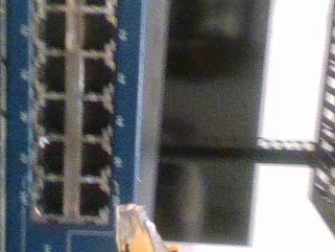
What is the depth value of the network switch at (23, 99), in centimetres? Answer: 20.3 cm
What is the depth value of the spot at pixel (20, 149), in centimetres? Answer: 20.7 cm
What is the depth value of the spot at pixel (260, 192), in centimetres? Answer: 298.9 cm
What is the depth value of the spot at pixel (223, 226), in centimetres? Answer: 199.5 cm
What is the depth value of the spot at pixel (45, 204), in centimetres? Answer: 21.2 cm
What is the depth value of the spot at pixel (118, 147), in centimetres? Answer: 20.8 cm
